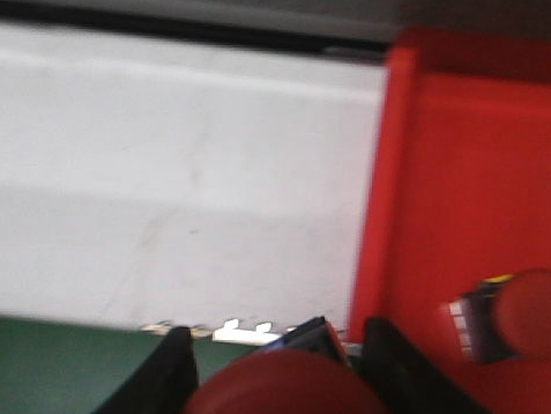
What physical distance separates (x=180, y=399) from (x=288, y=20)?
0.278 meters

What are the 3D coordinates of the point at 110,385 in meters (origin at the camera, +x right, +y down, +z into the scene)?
(-0.075, 0.081, 0.258)

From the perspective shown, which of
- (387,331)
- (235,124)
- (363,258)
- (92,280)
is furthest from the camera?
(235,124)

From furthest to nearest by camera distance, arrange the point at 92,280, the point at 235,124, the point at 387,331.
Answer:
the point at 235,124
the point at 92,280
the point at 387,331

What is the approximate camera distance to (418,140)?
0.340m

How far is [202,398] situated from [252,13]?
279 mm

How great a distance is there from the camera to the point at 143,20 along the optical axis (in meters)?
0.364

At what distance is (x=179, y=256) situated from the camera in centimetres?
32.8

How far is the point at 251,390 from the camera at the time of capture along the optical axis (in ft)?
0.282

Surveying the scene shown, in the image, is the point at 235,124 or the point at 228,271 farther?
the point at 235,124

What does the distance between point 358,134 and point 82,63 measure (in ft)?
0.590

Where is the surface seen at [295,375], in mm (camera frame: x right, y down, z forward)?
(3, 26, 87)

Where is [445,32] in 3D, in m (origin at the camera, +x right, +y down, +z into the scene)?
(0.091, -0.093, 0.303)

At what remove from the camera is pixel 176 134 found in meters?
0.349

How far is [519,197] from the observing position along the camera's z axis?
327 mm

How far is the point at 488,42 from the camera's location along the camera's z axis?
0.306m

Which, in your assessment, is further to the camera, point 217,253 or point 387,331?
point 217,253

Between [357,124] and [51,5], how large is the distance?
21.0 centimetres

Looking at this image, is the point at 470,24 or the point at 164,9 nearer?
the point at 470,24

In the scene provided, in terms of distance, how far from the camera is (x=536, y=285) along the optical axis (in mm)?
243

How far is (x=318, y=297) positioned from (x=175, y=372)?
232 millimetres

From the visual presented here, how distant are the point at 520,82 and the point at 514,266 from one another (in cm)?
11.2

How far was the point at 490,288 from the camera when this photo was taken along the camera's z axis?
274mm
